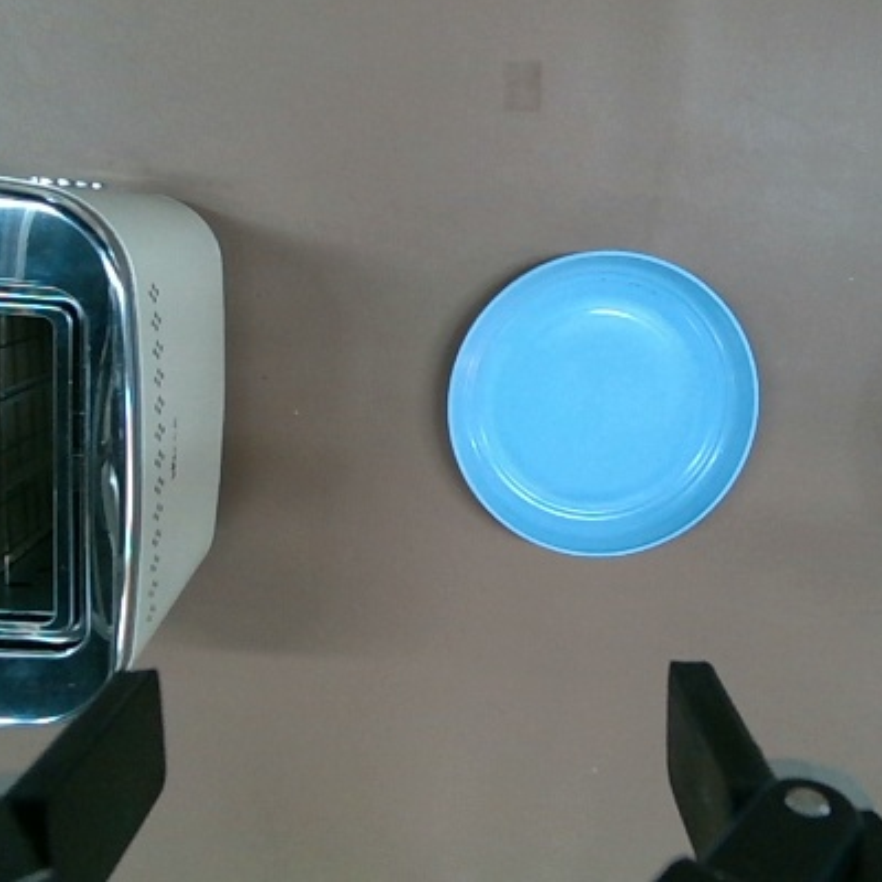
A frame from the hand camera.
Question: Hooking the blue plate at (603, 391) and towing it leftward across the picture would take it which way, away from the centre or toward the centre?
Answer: toward the centre

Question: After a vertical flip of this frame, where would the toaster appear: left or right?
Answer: left

